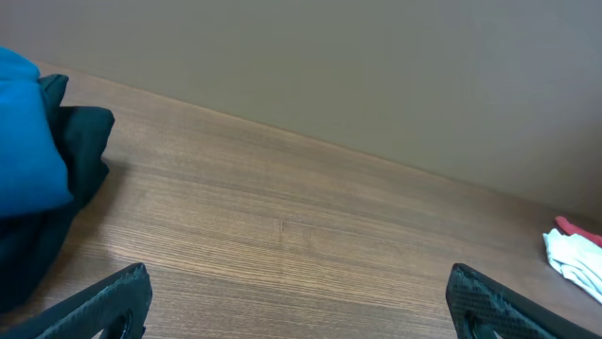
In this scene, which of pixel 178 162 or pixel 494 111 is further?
pixel 494 111

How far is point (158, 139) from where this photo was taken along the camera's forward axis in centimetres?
45.1

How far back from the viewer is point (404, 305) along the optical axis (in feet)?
1.11

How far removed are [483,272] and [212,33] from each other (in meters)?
0.57

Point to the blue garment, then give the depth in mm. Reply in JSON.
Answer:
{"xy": [26, 132], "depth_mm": 211}

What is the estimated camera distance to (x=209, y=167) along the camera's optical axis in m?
0.43

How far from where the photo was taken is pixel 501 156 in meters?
0.69

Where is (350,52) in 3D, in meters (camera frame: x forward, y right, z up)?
(0.548, 0.089, 0.209)

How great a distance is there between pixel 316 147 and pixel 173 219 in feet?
1.11

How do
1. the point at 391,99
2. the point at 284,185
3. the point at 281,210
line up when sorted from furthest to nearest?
the point at 391,99, the point at 284,185, the point at 281,210

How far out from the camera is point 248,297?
11.12 inches

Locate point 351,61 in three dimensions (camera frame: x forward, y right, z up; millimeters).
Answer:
(556, 92, 196)

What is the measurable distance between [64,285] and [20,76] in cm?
20.8

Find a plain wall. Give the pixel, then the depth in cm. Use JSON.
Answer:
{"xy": [378, 64], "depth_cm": 56.2}

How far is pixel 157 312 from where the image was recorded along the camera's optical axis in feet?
0.80

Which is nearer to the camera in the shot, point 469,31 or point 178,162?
point 178,162

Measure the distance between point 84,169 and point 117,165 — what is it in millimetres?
90

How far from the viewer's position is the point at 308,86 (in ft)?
1.90

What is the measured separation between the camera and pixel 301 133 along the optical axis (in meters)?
0.63
